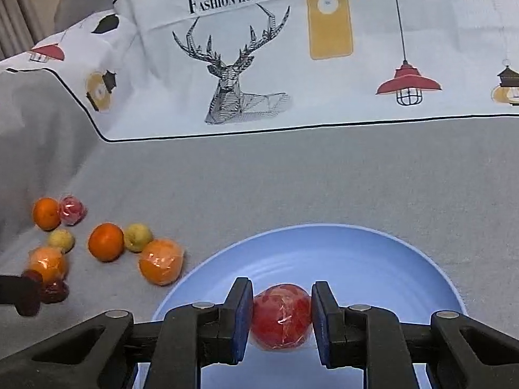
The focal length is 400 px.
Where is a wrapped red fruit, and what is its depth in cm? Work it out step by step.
Pixel: (281, 314)
Edges: (281, 283), (281, 350)
Span in pixels = 350 − 283 = 67 px
True span ≈ 2.7 cm
Distance = focal length × true span ÷ span in pixels = 400 × 2.7 ÷ 67 = 16.1 cm
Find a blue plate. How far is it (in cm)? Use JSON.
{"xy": [313, 252], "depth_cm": 28.8}
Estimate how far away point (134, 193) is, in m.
0.437
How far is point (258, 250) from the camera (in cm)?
29.2
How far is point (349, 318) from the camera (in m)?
0.107
